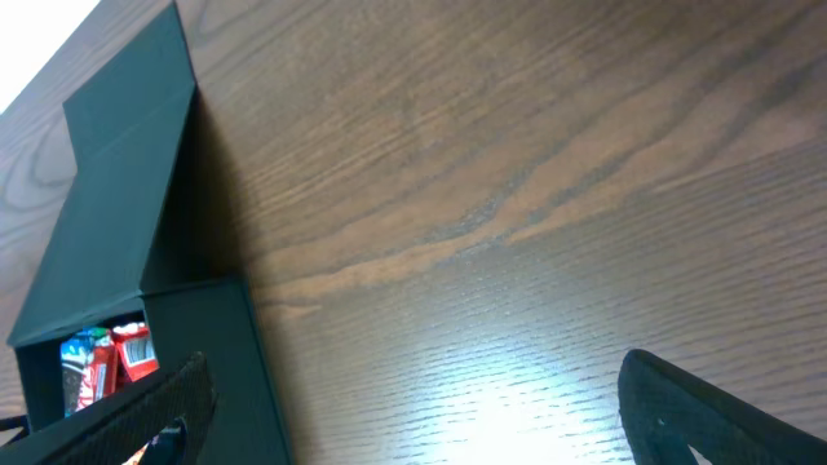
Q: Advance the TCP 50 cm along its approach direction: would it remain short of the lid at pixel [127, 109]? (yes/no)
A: No.
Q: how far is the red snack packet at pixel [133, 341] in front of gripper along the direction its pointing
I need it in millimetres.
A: 187 mm along the approach axis.
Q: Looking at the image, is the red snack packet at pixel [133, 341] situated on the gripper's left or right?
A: Left.
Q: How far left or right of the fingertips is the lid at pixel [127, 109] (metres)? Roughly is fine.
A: Best guess: 0.27 m to the left.
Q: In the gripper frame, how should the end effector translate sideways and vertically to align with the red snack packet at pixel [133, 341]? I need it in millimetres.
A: Move 218 mm to the left and 144 mm down.
